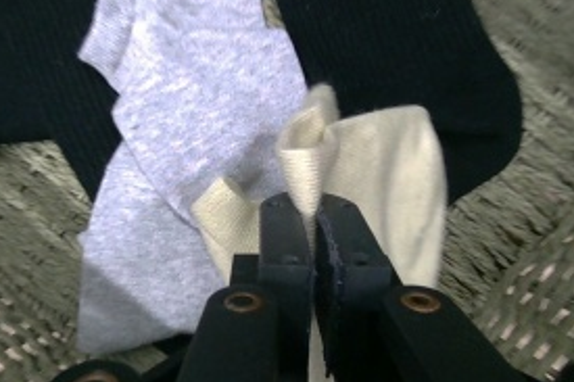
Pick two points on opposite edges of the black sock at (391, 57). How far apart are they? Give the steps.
True size ~ 6.4 cm
Opposite edges: (335, 87), (476, 14)
Size in the image = sqrt((476 - 335)**2 + (87 - 14)**2) = 159 px
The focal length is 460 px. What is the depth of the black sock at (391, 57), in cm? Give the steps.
Distance = focal length * true size / size in the image = 460 * 6.4 / 159 = 18.5 cm
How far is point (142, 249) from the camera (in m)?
0.171
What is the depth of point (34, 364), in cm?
16.8
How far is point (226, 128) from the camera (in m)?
0.170
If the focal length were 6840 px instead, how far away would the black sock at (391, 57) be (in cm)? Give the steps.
Distance = focal length * true size / size in the image = 6840 * 6.4 / 159 = 275.3 cm
